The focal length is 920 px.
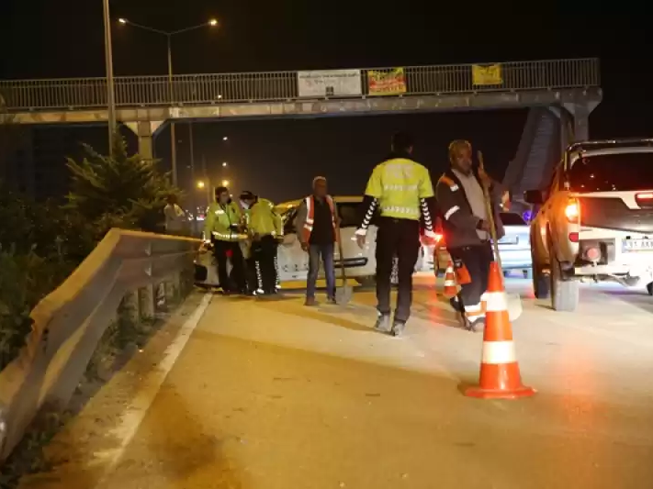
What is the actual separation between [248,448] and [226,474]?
49 centimetres

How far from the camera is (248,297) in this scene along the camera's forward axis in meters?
14.6

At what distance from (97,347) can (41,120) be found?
29.6 meters

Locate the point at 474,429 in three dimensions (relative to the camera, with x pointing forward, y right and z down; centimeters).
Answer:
(548, 88, 111)

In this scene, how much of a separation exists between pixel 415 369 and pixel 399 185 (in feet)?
7.64

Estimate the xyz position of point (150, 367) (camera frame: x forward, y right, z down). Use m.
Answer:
(7.79, -1.49, 1.04)

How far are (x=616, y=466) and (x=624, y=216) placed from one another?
595cm

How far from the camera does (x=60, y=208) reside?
39.2 ft

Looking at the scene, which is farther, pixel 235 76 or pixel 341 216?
pixel 235 76

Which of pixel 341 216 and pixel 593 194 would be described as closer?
pixel 593 194

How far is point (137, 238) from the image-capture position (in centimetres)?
900

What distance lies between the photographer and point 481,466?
477cm

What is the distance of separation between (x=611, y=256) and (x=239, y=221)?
6608 millimetres

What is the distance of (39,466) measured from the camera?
4.81 m

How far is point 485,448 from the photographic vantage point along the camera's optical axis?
16.7 feet

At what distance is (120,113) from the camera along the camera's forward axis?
117 ft

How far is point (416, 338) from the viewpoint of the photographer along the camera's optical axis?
29.6 ft

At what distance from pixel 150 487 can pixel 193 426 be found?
1178 mm

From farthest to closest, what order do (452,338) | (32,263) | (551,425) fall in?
(452,338) → (32,263) → (551,425)

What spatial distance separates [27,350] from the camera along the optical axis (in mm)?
4735

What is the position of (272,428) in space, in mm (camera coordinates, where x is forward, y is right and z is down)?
(5644, -333, 1135)

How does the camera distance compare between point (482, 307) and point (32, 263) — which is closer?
point (32, 263)

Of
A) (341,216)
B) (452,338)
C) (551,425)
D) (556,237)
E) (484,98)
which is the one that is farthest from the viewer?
(484,98)
